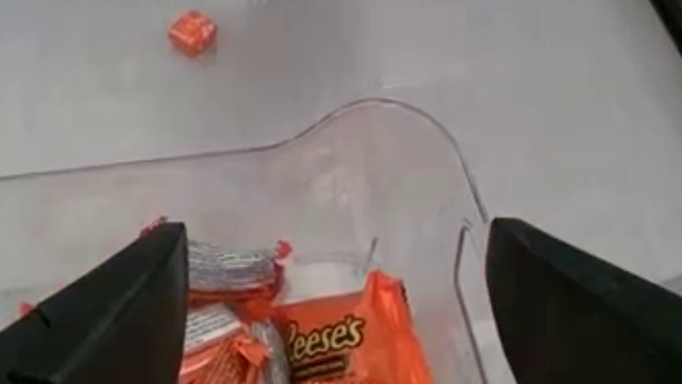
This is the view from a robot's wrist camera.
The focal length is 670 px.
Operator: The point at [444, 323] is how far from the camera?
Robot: 31.1 cm or so.
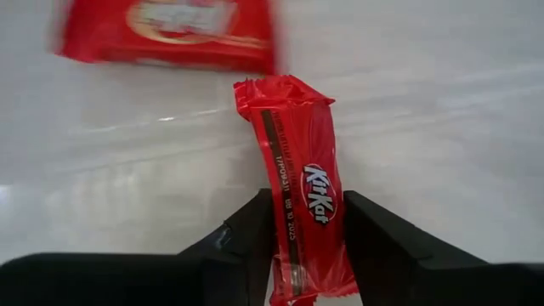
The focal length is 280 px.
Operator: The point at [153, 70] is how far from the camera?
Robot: 11.9 cm or so.
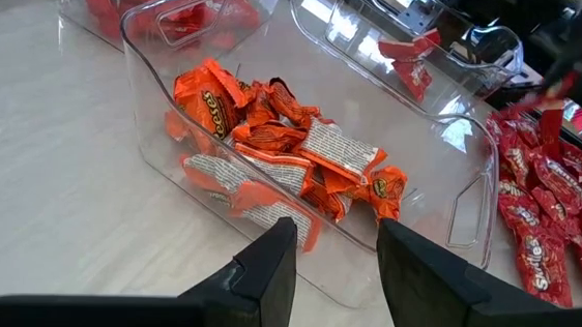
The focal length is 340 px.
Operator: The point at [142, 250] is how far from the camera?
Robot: 22.4 cm or so.
